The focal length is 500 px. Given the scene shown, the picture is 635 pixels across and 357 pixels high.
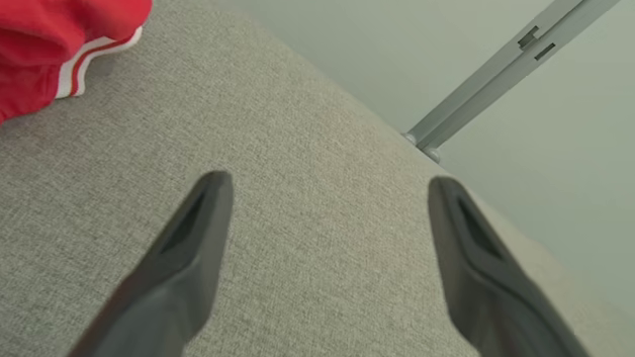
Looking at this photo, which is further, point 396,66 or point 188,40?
point 396,66

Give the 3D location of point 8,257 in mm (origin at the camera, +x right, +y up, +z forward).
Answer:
(-111, -28, 174)

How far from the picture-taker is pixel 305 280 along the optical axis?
257 mm

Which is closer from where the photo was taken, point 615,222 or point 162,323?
point 162,323

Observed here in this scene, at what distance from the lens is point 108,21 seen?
194 millimetres

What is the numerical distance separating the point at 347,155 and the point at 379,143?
0.211ft

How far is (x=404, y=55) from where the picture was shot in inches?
29.21

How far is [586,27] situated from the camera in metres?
0.695

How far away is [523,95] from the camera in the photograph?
2.523ft

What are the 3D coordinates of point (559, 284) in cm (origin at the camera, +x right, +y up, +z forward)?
(24.5, -10.7, 49.8)

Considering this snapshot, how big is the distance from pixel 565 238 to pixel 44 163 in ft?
3.062

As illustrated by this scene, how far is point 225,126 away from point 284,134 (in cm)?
4.8

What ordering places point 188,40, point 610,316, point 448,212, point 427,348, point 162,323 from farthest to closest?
point 610,316, point 188,40, point 427,348, point 448,212, point 162,323

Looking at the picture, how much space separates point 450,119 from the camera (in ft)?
2.634

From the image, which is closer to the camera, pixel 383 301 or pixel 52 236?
pixel 52 236

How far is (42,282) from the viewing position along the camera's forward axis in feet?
0.580

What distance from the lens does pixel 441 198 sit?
96 millimetres

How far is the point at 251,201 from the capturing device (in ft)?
0.874

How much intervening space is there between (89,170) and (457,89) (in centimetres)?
65.2

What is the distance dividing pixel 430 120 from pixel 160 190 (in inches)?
25.11

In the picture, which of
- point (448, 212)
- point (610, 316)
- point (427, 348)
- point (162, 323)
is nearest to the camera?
point (162, 323)

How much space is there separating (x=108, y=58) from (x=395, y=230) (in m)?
0.210

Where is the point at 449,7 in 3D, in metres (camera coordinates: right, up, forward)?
(0.188, 0.244, 0.693)
